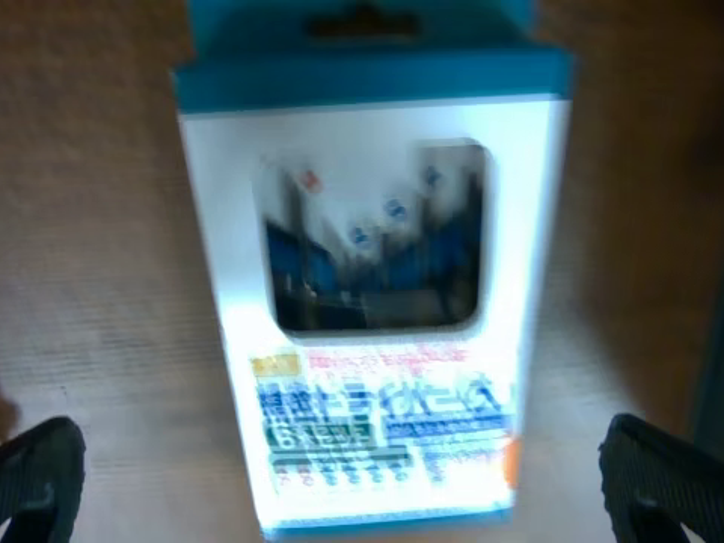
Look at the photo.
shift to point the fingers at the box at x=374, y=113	Right: 4 millimetres, up: 58 millimetres.
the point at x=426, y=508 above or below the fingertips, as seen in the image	Below.
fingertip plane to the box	29 millimetres.
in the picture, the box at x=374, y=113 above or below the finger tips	Above.
